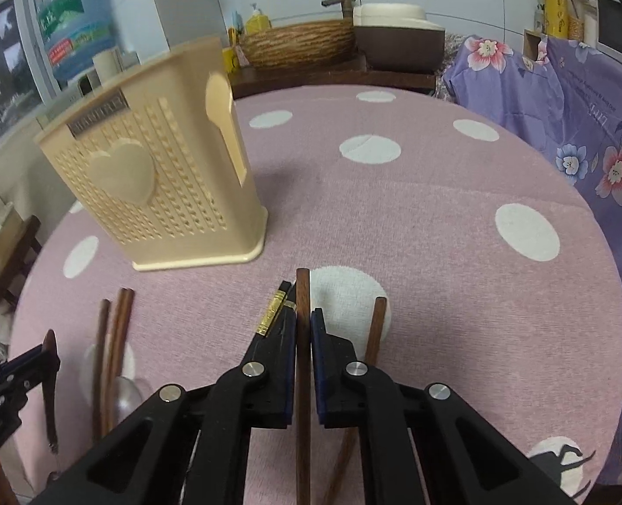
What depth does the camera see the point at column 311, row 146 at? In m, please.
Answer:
0.305
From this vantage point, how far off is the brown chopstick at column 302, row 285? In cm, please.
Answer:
12.8
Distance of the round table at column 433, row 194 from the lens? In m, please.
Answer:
0.221
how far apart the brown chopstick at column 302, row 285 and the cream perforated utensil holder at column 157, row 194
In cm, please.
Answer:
11.1
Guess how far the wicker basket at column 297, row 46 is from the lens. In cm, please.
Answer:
56.1
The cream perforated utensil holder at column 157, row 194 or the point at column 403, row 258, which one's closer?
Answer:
cream perforated utensil holder at column 157, row 194
